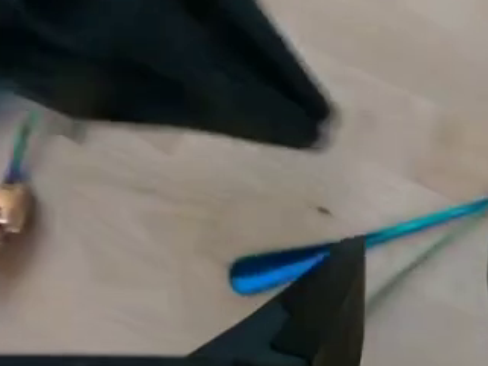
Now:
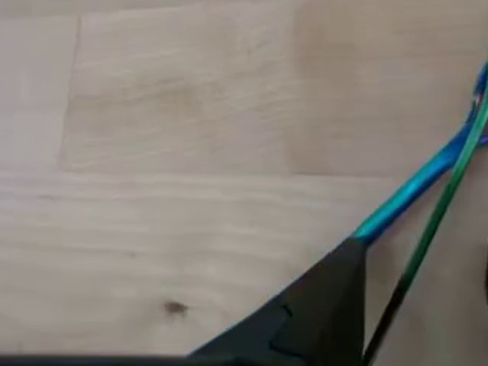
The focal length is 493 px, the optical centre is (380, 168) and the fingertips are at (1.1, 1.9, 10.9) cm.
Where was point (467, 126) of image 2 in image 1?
out of view
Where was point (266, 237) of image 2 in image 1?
[383, 201]
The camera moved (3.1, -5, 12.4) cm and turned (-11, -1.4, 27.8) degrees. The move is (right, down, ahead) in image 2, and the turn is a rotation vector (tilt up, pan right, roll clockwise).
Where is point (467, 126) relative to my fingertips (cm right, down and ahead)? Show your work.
Same point in image 1: out of view, so can't triangulate
Depth by eye ~ 10.8 cm
Right of the camera = (x - centre x) * depth / focal length = (467 - 380) * 10.8 / 493 = 1.9 cm
Down from the camera = (y - centre y) * depth / focal length = (126 - 168) * 10.8 / 493 = -0.9 cm
Offset = (right, down, depth) - fingertips = (1.9, -0.9, 10.8) - (1.1, 1.9, 10.9) = (0.8, -2.8, -0.1) cm
Between the fingers? no
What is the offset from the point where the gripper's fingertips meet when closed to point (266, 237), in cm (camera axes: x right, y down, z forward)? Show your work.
Same point in image 1: (383, 201)
Lens distortion: small
With the camera's turn undone = (383, 201) rotated by (11, 1.4, -27.8) degrees = (387, 102)
Parallax in y = 102 - 237 = -135 px
Pixels from centre = 102 - 168 = -66 px
Depth = (focal length * move down - pixels from centre * move ahead) / parallax = (493 * (-5) - (-66) * 12.4) / (-135) = (-2465 - (-818.4)) / (-135) = -1646.6 / (-135) = 12.2 cm
Right of the camera = (x - centre x) * depth / focal length = (266 - 380) * 12.2 / 493 = -2.8 cm
Down from the camera = (y - centre y) * depth / focal length = (237 - 168) * 12.2 / 493 = 1.7 cm
Offset = (right, down, depth) - fingertips = (-2.8, 1.7, 12.2) - (1.1, 1.9, 10.9) = (-3.9, -0.2, 1.3) cm
Between the fingers? maybe
